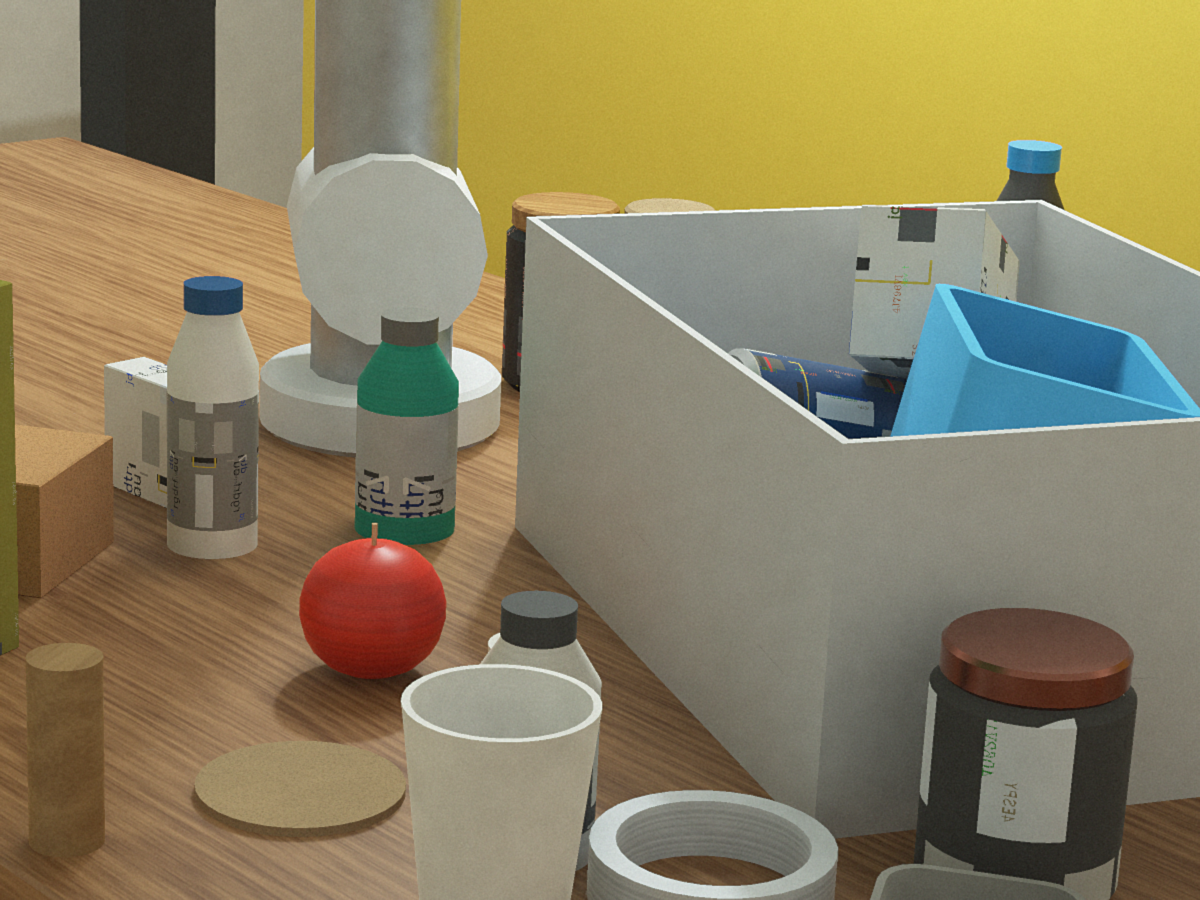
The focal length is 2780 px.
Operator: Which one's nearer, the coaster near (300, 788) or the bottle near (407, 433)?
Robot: coaster
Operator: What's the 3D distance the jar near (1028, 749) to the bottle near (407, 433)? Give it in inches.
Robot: 19.2
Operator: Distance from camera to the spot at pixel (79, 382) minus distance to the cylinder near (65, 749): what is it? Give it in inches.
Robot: 25.2
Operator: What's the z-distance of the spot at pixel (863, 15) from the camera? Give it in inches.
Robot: 81.7
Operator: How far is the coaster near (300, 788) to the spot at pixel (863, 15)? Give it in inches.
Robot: 42.6
